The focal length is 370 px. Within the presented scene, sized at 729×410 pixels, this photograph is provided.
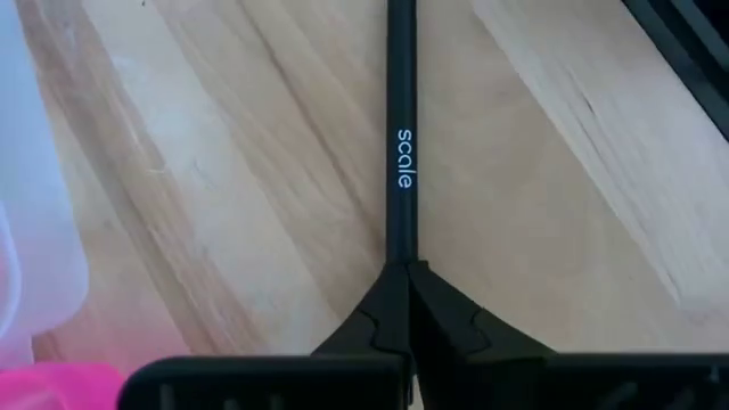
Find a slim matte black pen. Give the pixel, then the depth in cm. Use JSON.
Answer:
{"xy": [400, 136], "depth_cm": 9.3}

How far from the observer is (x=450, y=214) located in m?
0.095

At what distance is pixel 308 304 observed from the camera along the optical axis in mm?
95

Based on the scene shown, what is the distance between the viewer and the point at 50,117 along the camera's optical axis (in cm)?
9.6

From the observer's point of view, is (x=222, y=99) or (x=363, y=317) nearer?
(x=363, y=317)

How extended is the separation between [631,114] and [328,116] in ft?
0.254

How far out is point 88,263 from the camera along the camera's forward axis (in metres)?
0.096

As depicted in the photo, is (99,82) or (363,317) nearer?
(363,317)

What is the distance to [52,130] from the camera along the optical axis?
96mm

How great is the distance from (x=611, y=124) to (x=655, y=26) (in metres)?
0.029

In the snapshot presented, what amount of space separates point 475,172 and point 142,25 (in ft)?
0.311

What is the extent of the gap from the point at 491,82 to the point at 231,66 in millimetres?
68

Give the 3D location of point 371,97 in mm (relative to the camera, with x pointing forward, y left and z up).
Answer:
(96, -1, 29)

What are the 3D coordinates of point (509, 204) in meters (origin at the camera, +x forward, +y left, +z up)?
(0.095, -0.037, 0.001)

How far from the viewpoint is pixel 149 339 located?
0.095 meters

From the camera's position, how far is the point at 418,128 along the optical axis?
97 millimetres

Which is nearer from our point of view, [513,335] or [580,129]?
[513,335]

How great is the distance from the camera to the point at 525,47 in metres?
0.096
